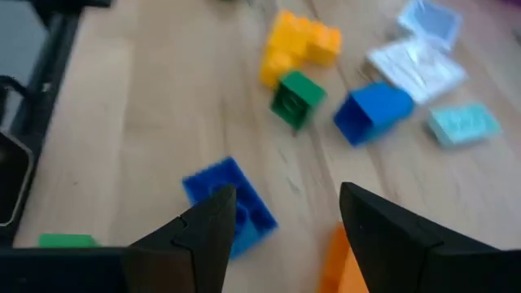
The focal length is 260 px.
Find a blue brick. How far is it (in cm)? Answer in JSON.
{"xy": [378, 105], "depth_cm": 19.0}
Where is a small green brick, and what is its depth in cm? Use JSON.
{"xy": [299, 94], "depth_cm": 18.1}
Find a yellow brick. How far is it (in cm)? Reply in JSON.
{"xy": [324, 45], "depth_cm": 23.6}
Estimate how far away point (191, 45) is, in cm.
22.9
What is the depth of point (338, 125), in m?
0.212
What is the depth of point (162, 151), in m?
0.172
